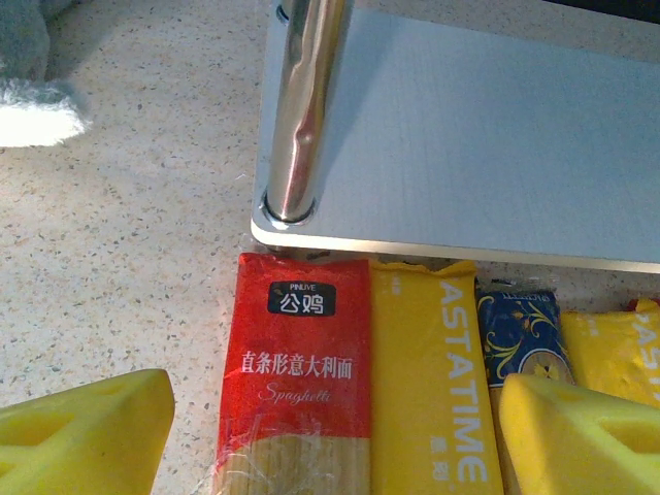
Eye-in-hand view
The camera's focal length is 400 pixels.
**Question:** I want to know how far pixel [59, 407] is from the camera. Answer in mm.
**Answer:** 71mm.

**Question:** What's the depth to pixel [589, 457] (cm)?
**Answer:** About 6cm from the camera.

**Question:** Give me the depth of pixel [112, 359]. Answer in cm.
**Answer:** About 23cm from the camera.

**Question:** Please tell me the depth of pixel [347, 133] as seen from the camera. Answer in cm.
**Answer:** 25cm, roughly.

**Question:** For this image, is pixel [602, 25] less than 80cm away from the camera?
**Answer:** Yes

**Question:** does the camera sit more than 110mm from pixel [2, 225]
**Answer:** Yes

